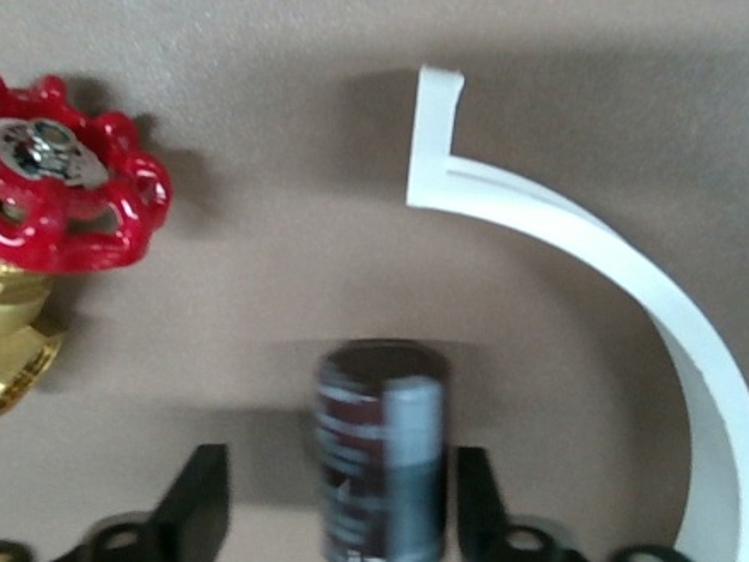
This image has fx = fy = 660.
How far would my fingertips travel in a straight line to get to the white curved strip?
9.0 cm
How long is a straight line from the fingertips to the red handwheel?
10.1 cm
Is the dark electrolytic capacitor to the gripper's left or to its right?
Right
